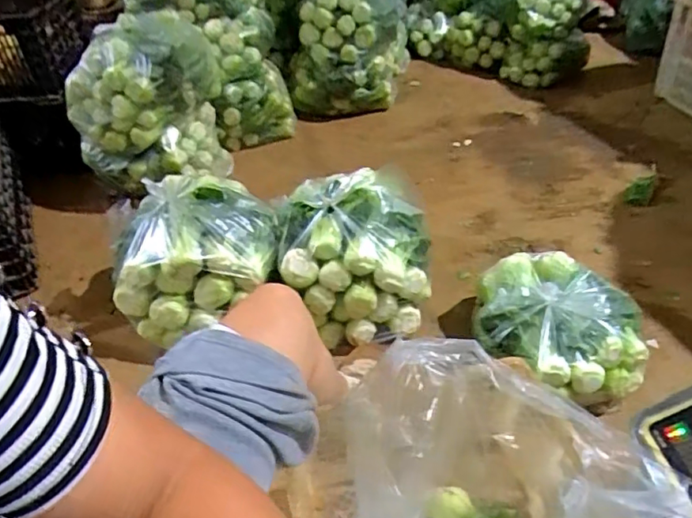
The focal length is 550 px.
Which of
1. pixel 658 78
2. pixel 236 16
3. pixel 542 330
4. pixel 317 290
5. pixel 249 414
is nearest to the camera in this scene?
pixel 249 414

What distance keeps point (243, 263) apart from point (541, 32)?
1.627 m

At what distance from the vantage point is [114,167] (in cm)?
143.0

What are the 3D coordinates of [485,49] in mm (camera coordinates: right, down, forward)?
(543, -818, 2146)

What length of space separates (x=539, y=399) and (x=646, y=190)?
1115 millimetres

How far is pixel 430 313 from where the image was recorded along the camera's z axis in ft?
3.988

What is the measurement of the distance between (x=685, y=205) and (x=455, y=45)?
112.4cm

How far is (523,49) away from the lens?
6.939 feet

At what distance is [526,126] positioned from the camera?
5.991 feet

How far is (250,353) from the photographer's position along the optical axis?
546 mm

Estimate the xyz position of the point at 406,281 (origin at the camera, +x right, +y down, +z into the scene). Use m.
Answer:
(0.117, 0.043, 1.061)

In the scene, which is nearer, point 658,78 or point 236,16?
point 236,16

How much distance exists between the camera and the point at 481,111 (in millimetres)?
1959

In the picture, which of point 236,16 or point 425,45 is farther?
point 425,45

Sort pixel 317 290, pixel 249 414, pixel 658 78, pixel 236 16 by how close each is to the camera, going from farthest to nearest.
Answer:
pixel 658 78, pixel 236 16, pixel 317 290, pixel 249 414

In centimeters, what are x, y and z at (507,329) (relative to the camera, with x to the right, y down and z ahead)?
(29.6, 13.0, 100.9)

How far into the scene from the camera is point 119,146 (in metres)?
1.393

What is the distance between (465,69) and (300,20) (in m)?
0.772

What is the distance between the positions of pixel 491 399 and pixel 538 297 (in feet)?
0.943

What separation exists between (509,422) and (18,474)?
0.654 m

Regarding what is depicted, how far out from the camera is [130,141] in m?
1.372

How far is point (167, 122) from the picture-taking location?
1335 millimetres

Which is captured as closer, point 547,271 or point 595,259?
point 547,271
